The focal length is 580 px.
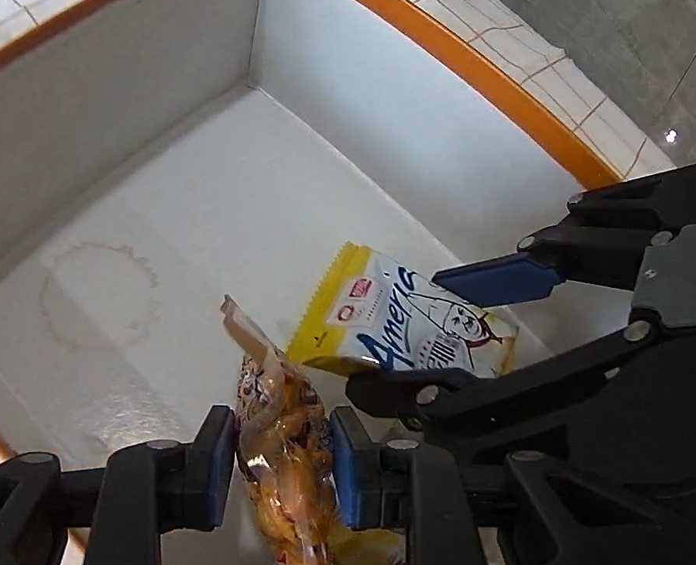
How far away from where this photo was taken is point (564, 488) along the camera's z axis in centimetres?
9.0

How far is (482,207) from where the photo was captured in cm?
27.8

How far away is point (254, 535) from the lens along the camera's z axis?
23.0cm

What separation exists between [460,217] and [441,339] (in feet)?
0.32

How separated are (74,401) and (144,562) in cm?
19.6

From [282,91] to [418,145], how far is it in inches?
3.49

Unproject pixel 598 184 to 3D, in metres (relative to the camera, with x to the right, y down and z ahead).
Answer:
(0.103, -0.040, 0.220)

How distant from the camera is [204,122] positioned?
30.4 cm

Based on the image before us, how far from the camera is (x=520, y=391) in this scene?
14.0cm

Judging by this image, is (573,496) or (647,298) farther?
(647,298)

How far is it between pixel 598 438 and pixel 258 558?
0.17 meters

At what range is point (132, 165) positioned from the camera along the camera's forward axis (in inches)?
11.17

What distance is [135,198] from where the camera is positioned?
0.28 m

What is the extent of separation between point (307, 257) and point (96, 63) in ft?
0.46

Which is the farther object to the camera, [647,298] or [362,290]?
[362,290]

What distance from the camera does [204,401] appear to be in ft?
0.82

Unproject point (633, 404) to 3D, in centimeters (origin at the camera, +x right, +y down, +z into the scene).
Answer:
(6.4, 2.6, 11.5)

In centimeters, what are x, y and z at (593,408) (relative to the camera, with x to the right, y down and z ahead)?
(5.6, 2.8, 12.1)

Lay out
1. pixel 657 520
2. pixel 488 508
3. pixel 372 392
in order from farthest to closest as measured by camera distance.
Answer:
pixel 372 392, pixel 488 508, pixel 657 520

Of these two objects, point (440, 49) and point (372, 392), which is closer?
point (372, 392)

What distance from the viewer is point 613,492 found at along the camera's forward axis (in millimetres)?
83

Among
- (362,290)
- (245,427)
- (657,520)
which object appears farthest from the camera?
(362,290)

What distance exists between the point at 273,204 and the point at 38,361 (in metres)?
0.14
